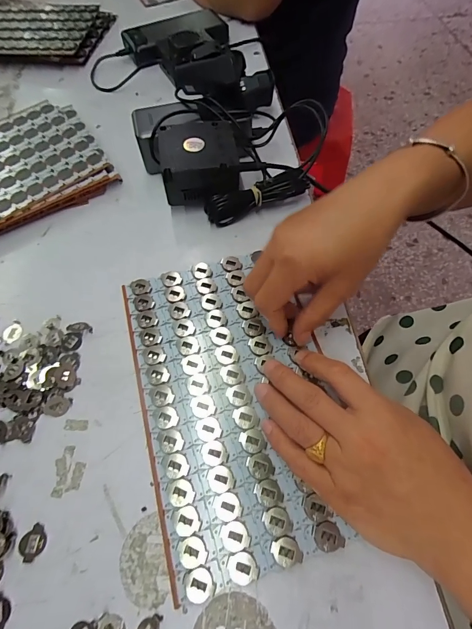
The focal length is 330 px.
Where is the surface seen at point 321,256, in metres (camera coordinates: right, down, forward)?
(0.058, -0.040, 0.228)

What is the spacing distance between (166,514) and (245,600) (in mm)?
73

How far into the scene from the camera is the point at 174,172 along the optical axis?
0.32 m

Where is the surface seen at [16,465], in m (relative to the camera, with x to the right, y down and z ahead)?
(-0.168, 0.115, 0.256)

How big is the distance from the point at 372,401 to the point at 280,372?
0.07 m

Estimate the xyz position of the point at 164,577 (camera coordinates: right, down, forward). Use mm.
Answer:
(-48, 175, 223)

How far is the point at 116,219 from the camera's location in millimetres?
367

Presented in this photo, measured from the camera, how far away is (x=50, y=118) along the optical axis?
1.377ft

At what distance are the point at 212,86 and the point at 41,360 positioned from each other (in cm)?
34.5

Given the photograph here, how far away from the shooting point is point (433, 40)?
1.85 m

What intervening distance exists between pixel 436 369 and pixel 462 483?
0.10 meters

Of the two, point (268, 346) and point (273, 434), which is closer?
point (273, 434)

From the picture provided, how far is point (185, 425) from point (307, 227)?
0.18 metres

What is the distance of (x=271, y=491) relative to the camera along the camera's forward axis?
240mm

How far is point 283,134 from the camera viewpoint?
1.341 feet

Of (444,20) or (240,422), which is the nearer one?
(240,422)

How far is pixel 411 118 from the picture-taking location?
5.359 ft

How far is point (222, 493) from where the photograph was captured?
0.24 m

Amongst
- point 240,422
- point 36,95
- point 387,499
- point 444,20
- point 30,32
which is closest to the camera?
point 387,499

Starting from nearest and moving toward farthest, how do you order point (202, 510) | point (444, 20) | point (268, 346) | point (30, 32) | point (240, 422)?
1. point (202, 510)
2. point (240, 422)
3. point (268, 346)
4. point (30, 32)
5. point (444, 20)

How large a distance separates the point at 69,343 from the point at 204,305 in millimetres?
124

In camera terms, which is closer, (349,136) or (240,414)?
(240,414)

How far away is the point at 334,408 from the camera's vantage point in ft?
0.74
